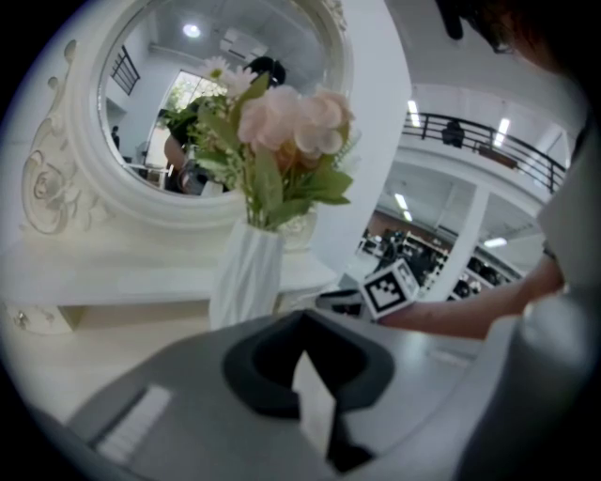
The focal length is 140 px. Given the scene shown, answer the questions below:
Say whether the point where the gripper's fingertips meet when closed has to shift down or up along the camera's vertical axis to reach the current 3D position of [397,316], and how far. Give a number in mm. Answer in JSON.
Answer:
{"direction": "down", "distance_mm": 65}

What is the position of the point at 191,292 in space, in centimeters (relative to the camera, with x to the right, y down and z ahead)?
(-15.3, 7.4, 16.2)

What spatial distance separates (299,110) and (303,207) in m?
0.065

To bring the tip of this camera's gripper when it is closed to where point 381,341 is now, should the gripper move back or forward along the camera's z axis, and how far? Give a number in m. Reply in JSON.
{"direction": "back", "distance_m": 0.060}

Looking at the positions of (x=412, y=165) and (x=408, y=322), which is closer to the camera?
(x=408, y=322)

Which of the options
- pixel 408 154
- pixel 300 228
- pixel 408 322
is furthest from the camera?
pixel 408 154

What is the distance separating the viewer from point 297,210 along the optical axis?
10.7 cm

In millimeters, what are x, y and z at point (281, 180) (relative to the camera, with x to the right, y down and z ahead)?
(-13, -40, 91)

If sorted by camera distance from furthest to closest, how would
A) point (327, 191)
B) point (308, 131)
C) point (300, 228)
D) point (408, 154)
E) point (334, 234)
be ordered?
point (408, 154) → point (334, 234) → point (300, 228) → point (327, 191) → point (308, 131)

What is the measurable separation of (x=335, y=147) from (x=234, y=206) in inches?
8.45

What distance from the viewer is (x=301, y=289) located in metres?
0.280

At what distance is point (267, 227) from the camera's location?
0.375ft

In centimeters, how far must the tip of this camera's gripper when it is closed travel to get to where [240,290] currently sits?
6.0

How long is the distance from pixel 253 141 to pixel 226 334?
111 mm

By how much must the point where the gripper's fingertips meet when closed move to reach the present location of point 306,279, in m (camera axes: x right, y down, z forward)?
(0.004, 0.034, 0.197)

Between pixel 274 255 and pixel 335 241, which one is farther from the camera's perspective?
pixel 335 241

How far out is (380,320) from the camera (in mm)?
194

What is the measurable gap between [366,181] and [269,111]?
22.57 inches

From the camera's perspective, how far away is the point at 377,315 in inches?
7.53

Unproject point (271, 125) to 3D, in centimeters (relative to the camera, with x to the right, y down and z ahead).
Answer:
(-1.6, -6.5, 6.6)

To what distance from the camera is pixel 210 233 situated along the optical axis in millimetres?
239

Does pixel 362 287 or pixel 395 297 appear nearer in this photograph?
pixel 395 297

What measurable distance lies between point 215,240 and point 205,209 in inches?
2.66

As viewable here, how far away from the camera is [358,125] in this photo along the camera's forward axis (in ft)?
1.155

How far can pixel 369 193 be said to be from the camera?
1.955 feet

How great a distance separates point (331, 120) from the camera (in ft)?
0.225

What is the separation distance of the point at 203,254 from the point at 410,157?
3059 mm
